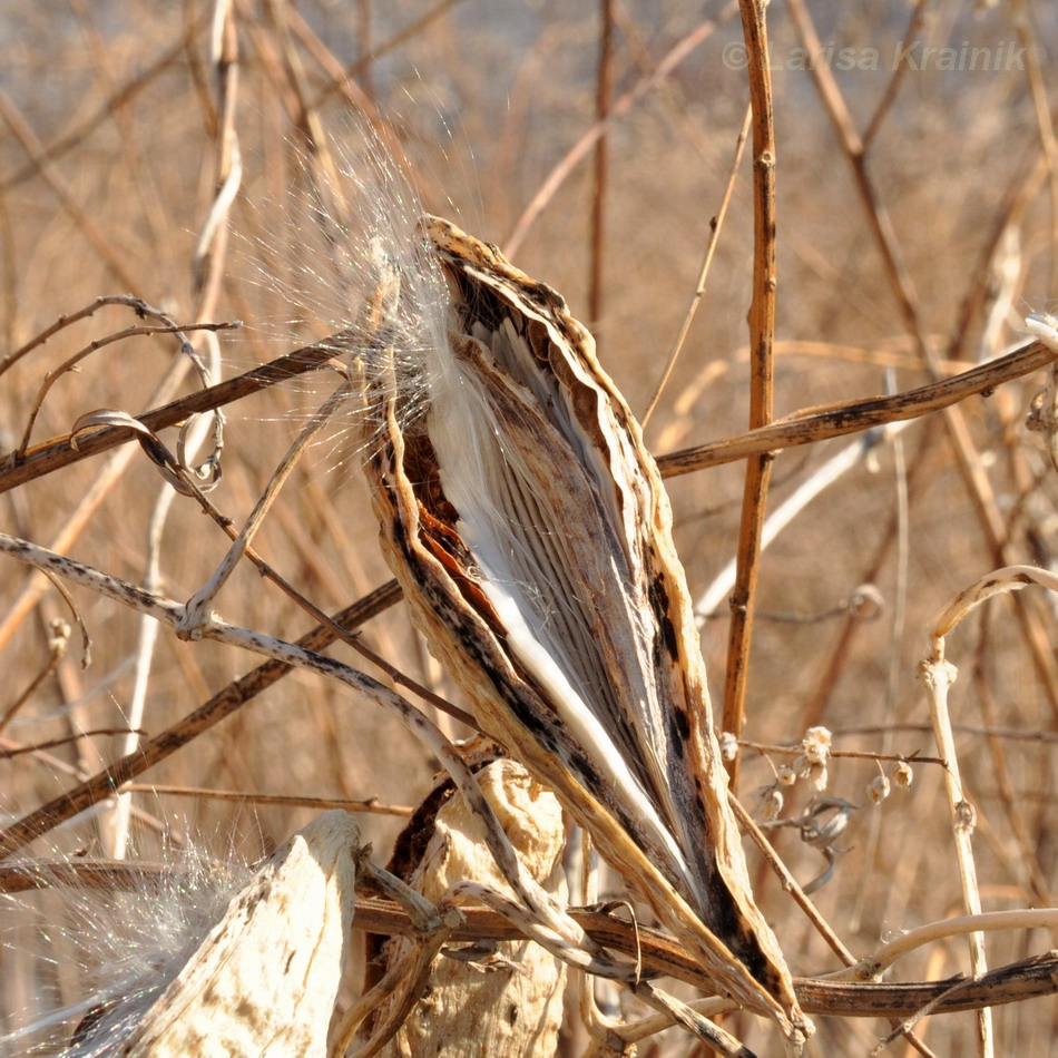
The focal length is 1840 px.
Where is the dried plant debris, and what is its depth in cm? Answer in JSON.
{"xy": [564, 596], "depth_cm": 19.1}
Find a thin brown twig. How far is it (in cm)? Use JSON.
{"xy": [703, 271], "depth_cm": 22.8}
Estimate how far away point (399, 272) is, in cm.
21.1
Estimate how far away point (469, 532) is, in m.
0.191
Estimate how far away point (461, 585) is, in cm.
18.7
